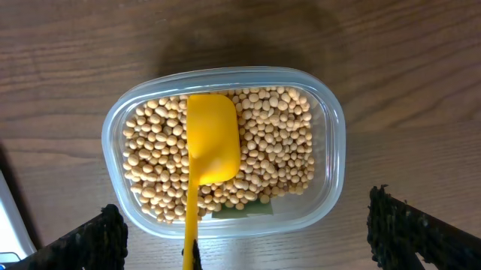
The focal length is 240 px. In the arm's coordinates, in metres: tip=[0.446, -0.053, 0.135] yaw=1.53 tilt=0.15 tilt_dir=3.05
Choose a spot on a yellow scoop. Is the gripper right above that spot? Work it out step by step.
Yellow scoop: at (213, 133)
Spot straight below the gripper: (237, 158)
Error right in the picture ~ -0.017 m
Error up in the picture ~ 0.017 m
Picture right, in the arm's axes = (cos(yaw), sin(yaw)) = (cos(1.53), sin(1.53)) = (0.041, 0.999)
Picture up, in the arm's axes = (-sin(yaw), cos(yaw)) = (-0.999, 0.041)
Move = error right * picture right + error up * picture up = -0.017 * (0.041, 0.999) + 0.017 * (-0.999, 0.041) = (-0.018, -0.016) m
Target = tip + move = (0.446, -0.053) + (-0.018, -0.016) = (0.428, -0.069) m
Length of the move = sqrt((-0.018)**2 + (-0.016)**2) = 0.024 m
Lined up (within 0.02 m)? 0.024 >= 0.02, so no
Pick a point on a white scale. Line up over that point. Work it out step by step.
White scale: at (17, 247)
Spot straight below the gripper: (237, 158)
Error right in the picture ~ -0.230 m
Error up in the picture ~ -0.126 m
Picture right, in the arm's axes = (cos(yaw), sin(yaw)) = (cos(1.53), sin(1.53)) = (0.041, 0.999)
Picture up, in the arm's axes = (-sin(yaw), cos(yaw)) = (-0.999, 0.041)
Move = error right * picture right + error up * picture up = -0.230 * (0.041, 0.999) + (-0.126) * (-0.999, 0.041) = (0.116, -0.235) m
Target = tip + move = (0.446, -0.053) + (0.116, -0.235) = (0.562, -0.288) m
Length of the move = sqrt(0.116**2 + (-0.235)**2) = 0.262 m
Lined up before moving (within 0.02 m)? 0.262 >= 0.02, so no
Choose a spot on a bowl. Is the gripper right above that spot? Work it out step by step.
Bowl: at (297, 210)
Spot straight below the gripper: (237, 158)
Error right in the picture ~ 0.045 m
Error up in the picture ~ -0.046 m
Picture right, in the arm's axes = (cos(yaw), sin(yaw)) = (cos(1.53), sin(1.53)) = (0.041, 0.999)
Picture up, in the arm's axes = (-sin(yaw), cos(yaw)) = (-0.999, 0.041)
Move = error right * picture right + error up * picture up = 0.045 * (0.041, 0.999) + (-0.046) * (-0.999, 0.041) = (0.048, 0.043) m
Target = tip + move = (0.446, -0.053) + (0.048, 0.043) = (0.494, -0.010) m
Length of the move = sqrt(0.048**2 + 0.043**2) = 0.064 m
Lined up (within 0.02 m)? 0.064 >= 0.02, so no
